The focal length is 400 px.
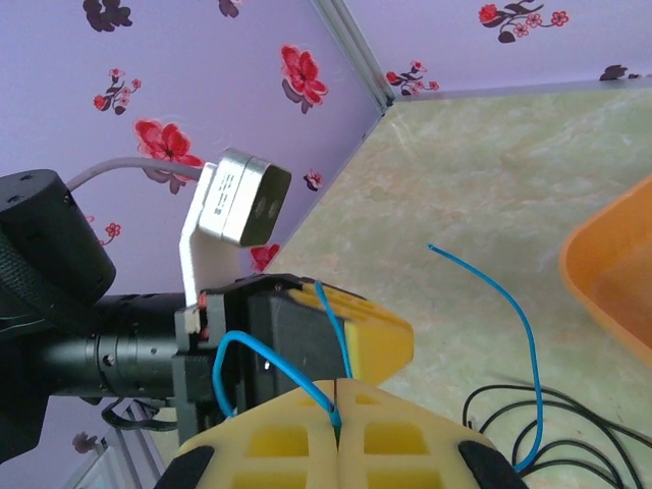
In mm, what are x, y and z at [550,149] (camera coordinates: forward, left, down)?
(480, -270, -117)

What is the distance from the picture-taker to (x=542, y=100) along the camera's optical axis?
0.537 metres

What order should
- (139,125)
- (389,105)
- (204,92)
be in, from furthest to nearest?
(389,105) > (204,92) > (139,125)

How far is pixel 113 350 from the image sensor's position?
189 mm

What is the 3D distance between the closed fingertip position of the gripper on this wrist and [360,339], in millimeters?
75

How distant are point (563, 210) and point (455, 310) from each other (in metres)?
0.158

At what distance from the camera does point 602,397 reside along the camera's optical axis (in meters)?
0.307

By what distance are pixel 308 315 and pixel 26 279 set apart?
0.398ft

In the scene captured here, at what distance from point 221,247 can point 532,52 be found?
1.827ft

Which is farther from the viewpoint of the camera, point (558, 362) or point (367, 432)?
point (558, 362)

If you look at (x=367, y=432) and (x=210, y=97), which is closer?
(x=367, y=432)

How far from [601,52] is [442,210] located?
27.8 cm

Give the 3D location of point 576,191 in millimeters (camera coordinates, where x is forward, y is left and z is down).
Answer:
(427, -269, -59)

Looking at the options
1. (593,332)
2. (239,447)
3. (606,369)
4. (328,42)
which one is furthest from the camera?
(328,42)

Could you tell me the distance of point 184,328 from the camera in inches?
6.62

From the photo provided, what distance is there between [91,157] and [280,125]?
30.6 cm

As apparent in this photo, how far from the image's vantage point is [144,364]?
0.611 feet

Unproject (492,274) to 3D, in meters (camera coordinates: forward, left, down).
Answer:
(0.425, -0.176, 0.031)

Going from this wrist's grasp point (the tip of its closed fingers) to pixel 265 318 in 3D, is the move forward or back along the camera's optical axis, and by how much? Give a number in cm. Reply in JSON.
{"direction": "forward", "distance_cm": 8.4}

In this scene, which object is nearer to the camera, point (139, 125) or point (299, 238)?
point (139, 125)

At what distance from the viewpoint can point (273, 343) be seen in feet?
0.568

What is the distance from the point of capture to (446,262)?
1.536ft

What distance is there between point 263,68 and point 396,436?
685 mm

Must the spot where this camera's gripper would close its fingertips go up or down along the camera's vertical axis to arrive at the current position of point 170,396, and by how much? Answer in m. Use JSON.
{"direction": "down", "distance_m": 0.038}

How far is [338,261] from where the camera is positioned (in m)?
0.576

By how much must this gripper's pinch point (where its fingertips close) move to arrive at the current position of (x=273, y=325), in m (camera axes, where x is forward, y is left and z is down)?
(0.081, 0.026, -0.001)

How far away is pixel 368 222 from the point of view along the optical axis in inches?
23.24
